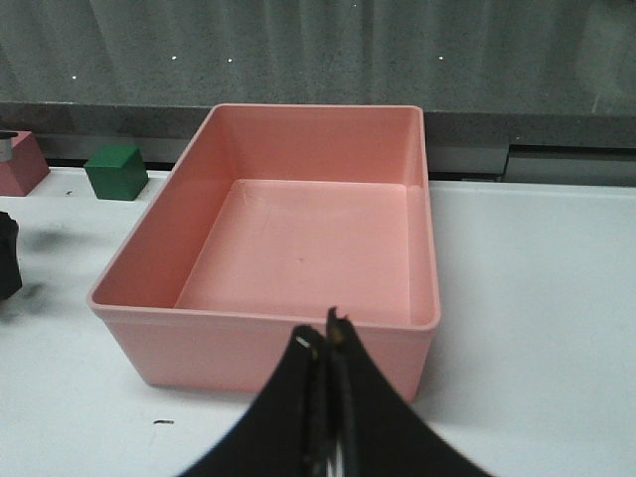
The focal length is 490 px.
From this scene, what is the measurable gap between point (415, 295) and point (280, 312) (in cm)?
12.4

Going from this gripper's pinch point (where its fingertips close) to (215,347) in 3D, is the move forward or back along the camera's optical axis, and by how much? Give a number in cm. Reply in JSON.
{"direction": "forward", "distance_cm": 23.1}

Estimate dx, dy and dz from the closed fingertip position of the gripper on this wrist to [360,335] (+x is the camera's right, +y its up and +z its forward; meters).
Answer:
(0.026, -0.038, 0.200)

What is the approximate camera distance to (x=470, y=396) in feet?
1.25

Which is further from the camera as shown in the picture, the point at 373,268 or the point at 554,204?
the point at 554,204

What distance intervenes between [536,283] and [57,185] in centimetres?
58.5

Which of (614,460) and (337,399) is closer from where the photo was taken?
(337,399)

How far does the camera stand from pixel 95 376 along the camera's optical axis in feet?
1.35

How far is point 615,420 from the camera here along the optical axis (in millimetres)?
361

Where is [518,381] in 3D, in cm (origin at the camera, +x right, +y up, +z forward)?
(16.1, -12.2, 39.0)

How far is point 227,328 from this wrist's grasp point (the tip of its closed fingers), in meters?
0.23

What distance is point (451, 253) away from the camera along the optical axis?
0.51 m

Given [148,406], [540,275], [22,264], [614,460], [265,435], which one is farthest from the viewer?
[22,264]

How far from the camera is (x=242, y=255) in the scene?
1.687 ft

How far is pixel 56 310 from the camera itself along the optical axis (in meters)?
0.47

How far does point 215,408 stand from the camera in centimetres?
38.3

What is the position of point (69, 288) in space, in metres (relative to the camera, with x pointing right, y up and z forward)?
(-0.247, -0.062, 0.496)

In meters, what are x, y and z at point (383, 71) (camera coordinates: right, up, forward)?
(0.090, 0.207, 0.653)

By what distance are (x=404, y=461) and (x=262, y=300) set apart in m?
0.41

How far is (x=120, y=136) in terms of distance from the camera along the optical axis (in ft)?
2.08

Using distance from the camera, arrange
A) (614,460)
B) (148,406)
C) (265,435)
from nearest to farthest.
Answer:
(265,435)
(614,460)
(148,406)

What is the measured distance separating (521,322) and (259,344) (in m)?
0.24

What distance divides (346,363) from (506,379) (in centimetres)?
34.7

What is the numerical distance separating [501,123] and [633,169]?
0.17 m

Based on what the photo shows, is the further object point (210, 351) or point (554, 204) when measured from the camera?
point (554, 204)

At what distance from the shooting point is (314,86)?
626mm

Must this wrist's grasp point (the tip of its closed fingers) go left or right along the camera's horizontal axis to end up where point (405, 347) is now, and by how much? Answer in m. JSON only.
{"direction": "right", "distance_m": 0.056}
